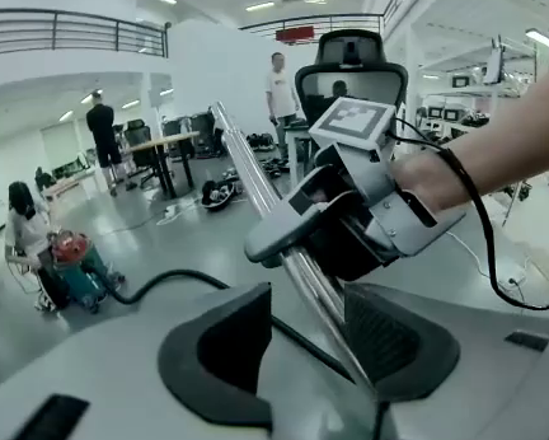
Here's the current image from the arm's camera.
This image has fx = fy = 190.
Q: Compared with the hose at <178, 274>, is the spot at <234, 193> farther from the camera?
A: Yes.
Q: How much farther away does the spot at <224, 29> sit than the spot at <403, 228>? Tell me briefly.
A: It's 3.20 m farther away.
Q: What's the depth to the spot at <172, 122>? Tell me briefly.
A: 4.30 m from the camera.
